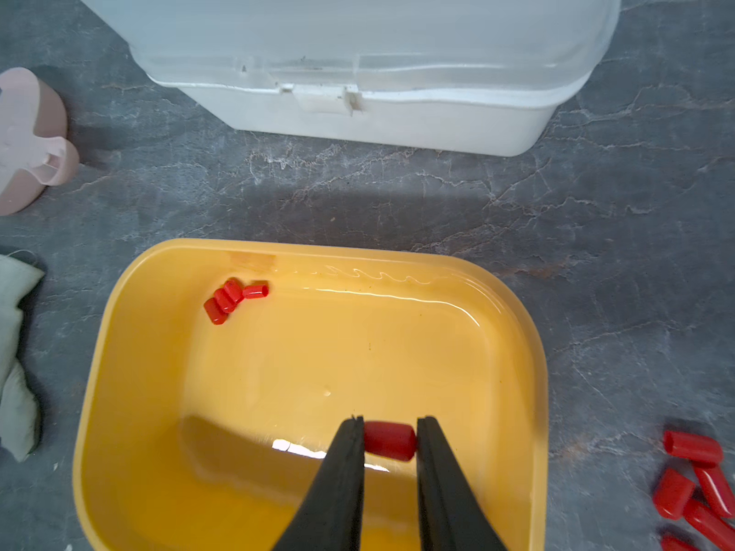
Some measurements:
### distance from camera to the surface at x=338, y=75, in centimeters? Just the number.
15.7

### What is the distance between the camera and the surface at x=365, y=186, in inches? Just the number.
9.1

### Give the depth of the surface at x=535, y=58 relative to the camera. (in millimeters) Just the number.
119

